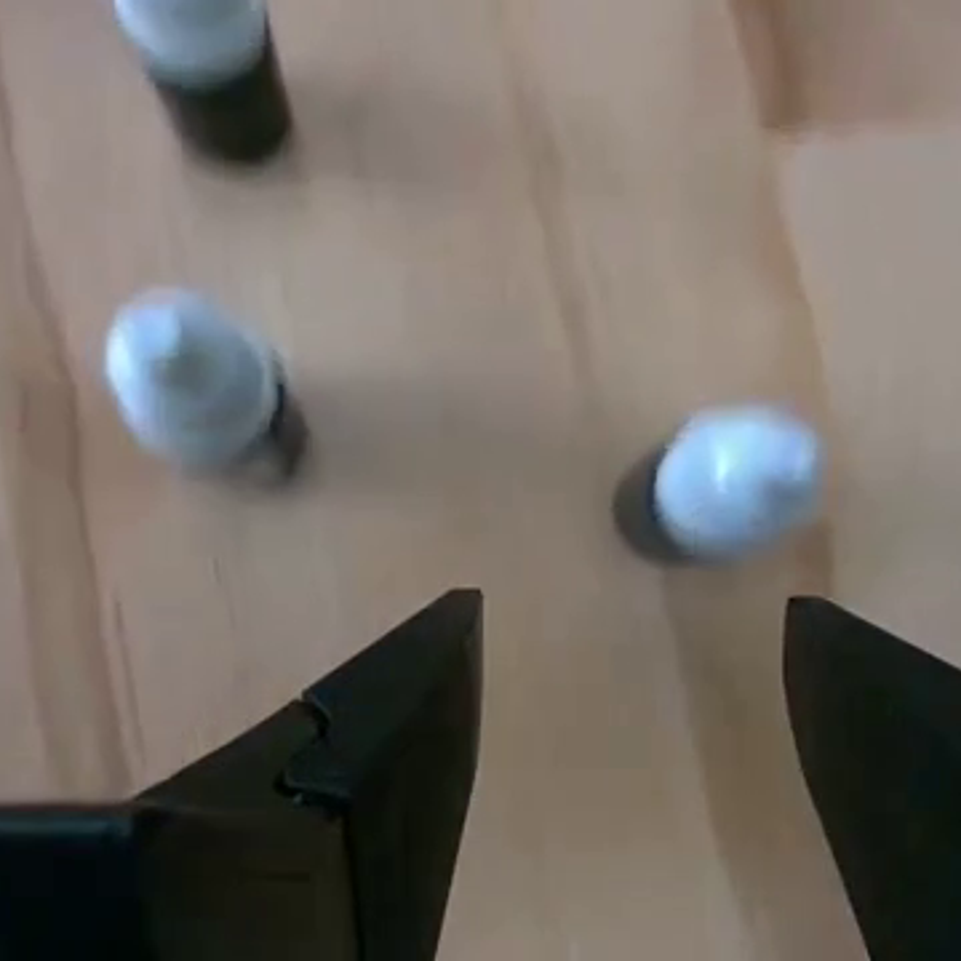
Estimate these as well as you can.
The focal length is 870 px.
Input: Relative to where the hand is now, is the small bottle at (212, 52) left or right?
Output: Left
